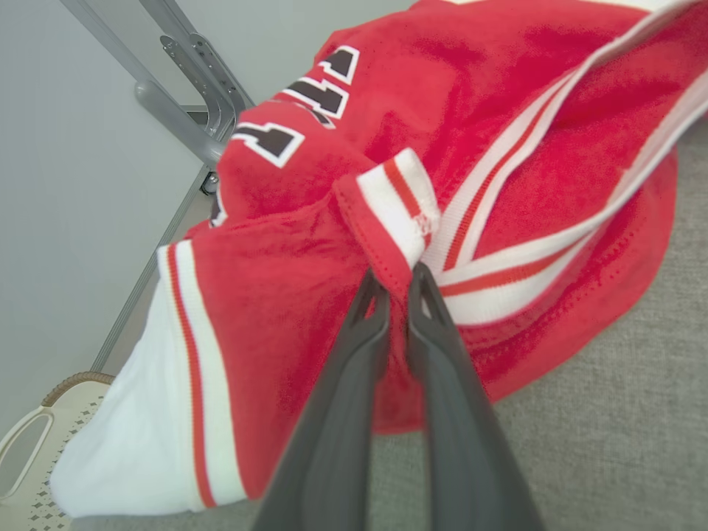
**Question:** Find the depth of point (580,506).
[1] 270 mm
[2] 149 mm
[3] 82 mm
**Answer:** 3

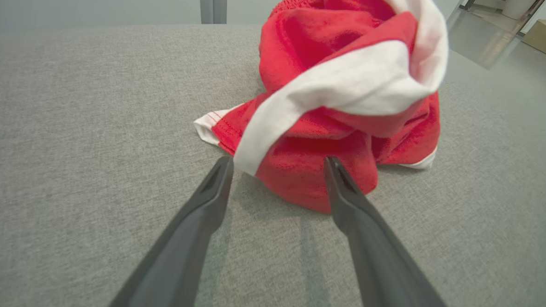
**Question:** Find the depth of the red garment at (308,37).
[1] 119 mm
[2] 196 mm
**Answer:** 1

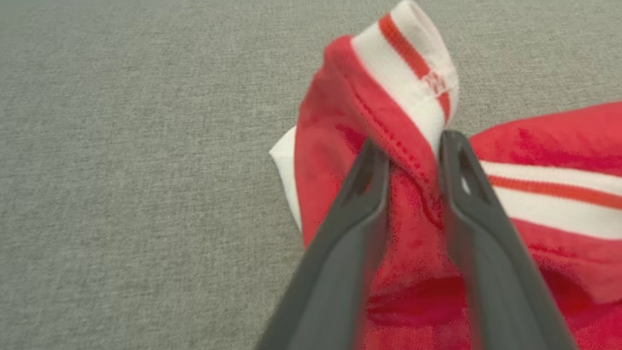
**Question:** Find the depth of point (607,331).
[1] 230 mm
[2] 122 mm
[3] 65 mm
**Answer:** 2

